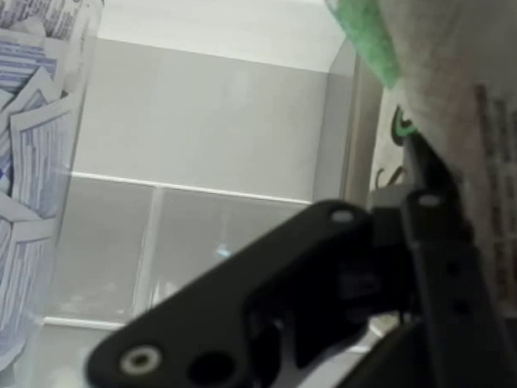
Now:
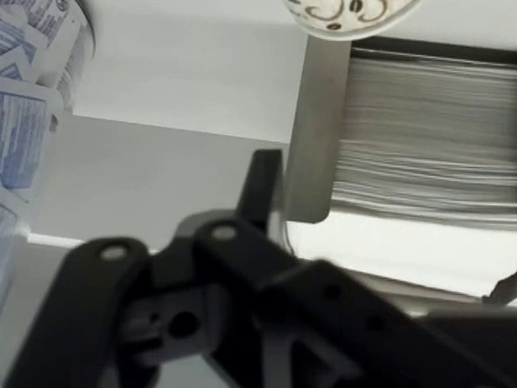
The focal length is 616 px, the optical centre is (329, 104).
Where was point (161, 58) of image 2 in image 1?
[175, 9]
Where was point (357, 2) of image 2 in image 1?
moved
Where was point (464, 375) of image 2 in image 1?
on the gripper
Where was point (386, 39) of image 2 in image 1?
hidden
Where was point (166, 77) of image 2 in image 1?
[176, 21]
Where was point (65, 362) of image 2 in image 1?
on the gripper
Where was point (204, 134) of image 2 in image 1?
[207, 55]
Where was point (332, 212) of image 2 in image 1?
hidden
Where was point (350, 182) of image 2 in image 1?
hidden
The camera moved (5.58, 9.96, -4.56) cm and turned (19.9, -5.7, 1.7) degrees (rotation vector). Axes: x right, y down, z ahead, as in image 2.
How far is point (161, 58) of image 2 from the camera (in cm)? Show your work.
Same point in image 1: (175, 9)
Lens distortion: small
With the camera's turn undone = (175, 9) rotated by (-19.9, 5.7, -1.7) degrees = (239, 229)
Parallax in y = 229 - 58 = 171 px
Pixels from centre = 229 - 104 = 125 px
Depth = (focal length · move down - pixels from centre · move ahead) / parallax = (616 · 9.96 - 125 · (-4.56)) / 171 = (6135.36 - (-570)) / 171 = 6705.36 / 171 = 39.2 cm
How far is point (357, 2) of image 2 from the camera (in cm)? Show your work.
Same point in image 1: it moved, so can't triangulate
Depth by eye ≈ 21.3 cm
